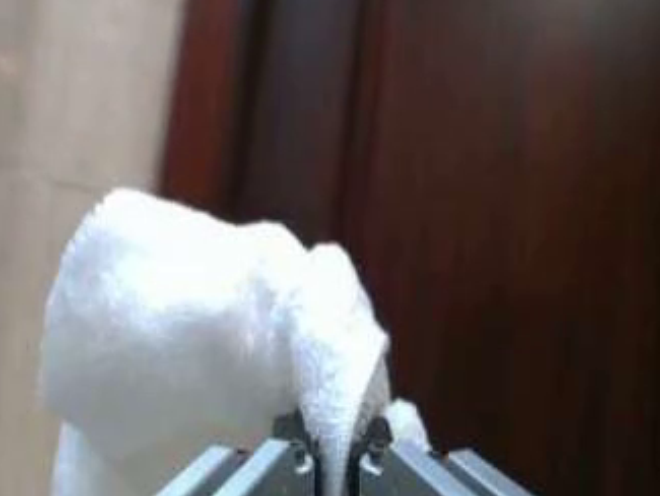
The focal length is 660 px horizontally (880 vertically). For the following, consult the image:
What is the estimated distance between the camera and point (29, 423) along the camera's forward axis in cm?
72.3

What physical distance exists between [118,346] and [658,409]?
2.404 feet

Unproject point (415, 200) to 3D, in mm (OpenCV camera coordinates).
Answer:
(105, -46, 838)

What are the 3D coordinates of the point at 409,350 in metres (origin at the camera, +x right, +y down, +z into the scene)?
(0.093, 0.092, 0.809)

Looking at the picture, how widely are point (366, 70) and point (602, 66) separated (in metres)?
0.297

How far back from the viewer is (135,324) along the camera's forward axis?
0.665 ft

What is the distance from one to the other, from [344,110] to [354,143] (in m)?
0.035

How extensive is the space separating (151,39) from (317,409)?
0.682 metres

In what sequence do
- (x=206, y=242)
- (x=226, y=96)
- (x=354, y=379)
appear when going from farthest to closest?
(x=226, y=96) > (x=206, y=242) > (x=354, y=379)

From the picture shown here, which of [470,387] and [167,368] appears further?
[470,387]

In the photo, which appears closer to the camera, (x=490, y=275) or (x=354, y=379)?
(x=354, y=379)

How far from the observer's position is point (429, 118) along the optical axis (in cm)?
85.2

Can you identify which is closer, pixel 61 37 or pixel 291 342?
pixel 291 342

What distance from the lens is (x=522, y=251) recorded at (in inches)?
32.28

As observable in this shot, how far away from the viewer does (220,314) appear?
19.9 centimetres

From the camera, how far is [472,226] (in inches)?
32.66

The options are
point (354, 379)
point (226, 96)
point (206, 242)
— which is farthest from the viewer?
point (226, 96)

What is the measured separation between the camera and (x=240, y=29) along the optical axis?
30.13 inches

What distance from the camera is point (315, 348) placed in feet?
0.613

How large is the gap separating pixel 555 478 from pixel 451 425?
0.401 ft

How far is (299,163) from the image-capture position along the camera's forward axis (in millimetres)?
849

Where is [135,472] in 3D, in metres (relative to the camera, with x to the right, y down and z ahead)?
(-0.062, 0.053, 0.209)

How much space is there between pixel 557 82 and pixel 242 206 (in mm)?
416
